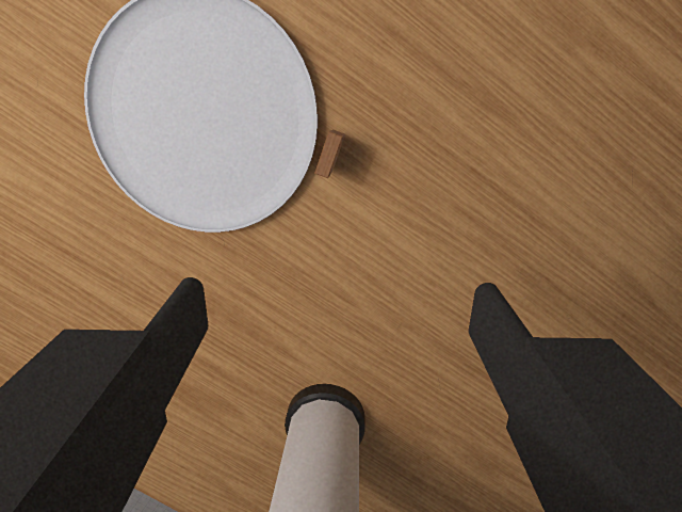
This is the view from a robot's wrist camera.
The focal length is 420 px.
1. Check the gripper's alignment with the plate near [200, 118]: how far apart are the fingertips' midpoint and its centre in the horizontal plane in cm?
15 cm
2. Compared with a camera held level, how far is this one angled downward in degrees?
72 deg
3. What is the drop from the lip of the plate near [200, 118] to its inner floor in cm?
1 cm
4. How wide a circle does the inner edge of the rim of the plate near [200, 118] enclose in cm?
20 cm
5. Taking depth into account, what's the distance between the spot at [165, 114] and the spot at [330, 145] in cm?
16 cm
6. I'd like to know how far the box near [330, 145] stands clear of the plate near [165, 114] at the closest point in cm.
1 cm
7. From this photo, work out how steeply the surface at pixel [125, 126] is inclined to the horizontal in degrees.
0 deg
